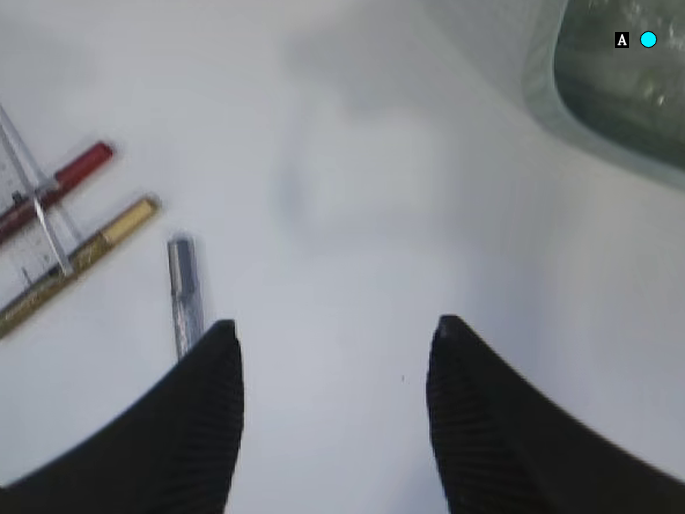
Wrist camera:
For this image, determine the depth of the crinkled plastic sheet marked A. Approximately 12.3in.
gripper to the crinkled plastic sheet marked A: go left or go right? Right.
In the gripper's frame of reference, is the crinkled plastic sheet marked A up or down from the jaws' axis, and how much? Up: 1.2in.
